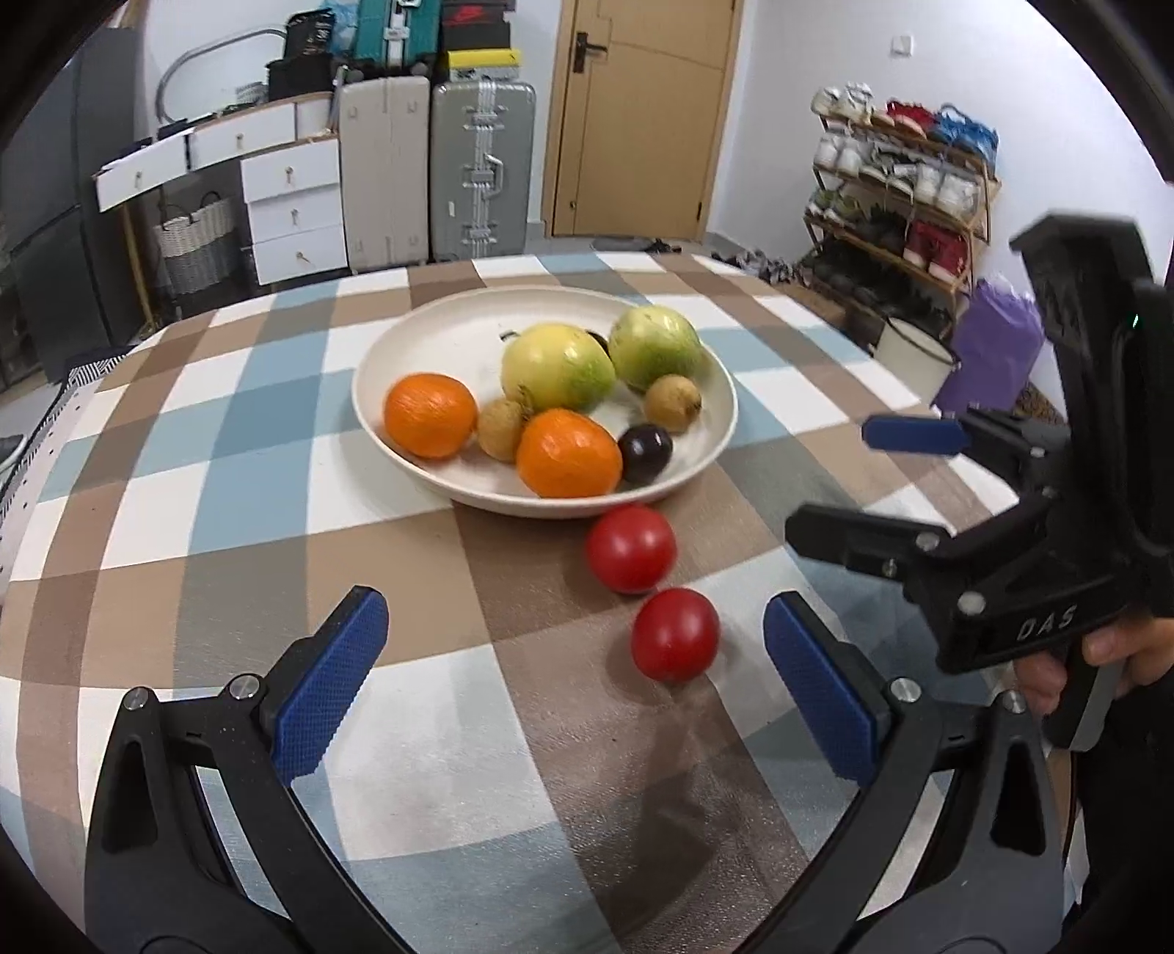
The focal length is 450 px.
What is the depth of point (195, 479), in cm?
17.6
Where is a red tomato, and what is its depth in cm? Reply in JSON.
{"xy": [679, 627], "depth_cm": 12.8}
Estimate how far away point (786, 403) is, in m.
0.277
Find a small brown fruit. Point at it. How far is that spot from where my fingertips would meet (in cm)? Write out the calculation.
Where the fingertips would meet: at (573, 576), depth ≈ 13.1 cm
Small brown fruit: at (674, 398), depth ≈ 21.5 cm
Forward = object depth − fingertip depth = 21.5 − 13.1 = 8.4 cm
Right of the fingertips ≈ 4.9 cm
Down from the fingertips ≈ -6.4 cm
Distance = √(forward² + right² + down²) = √(8.4² + 4.9² + (-6.4)²) = 11.6 cm
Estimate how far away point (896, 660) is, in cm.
14.3
